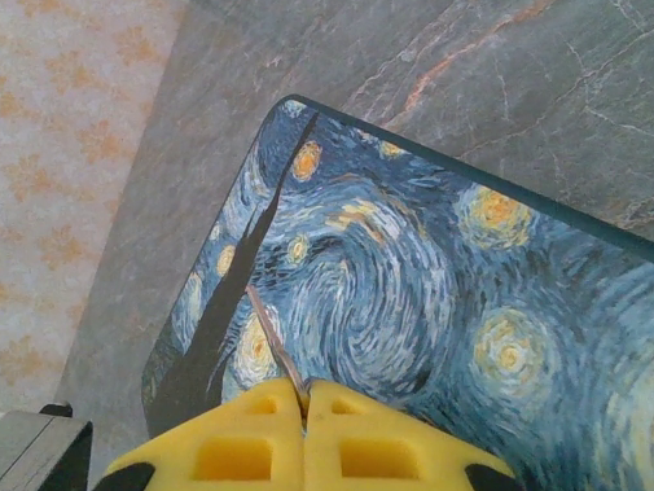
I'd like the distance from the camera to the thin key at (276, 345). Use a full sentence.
Looking through the camera, the thin key at (276, 345) is about 13.1 cm away.
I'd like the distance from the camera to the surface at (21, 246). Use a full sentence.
Looking through the camera, the surface at (21, 246) is about 59.4 cm away.
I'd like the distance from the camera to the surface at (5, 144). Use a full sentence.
Looking through the camera, the surface at (5, 144) is about 57.7 cm away.
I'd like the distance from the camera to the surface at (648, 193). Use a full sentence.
Looking through the camera, the surface at (648, 193) is about 14.7 cm away.
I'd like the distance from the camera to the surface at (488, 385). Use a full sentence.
Looking through the camera, the surface at (488, 385) is about 8.7 cm away.
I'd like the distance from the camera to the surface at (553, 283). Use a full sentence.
Looking through the camera, the surface at (553, 283) is about 8.4 cm away.
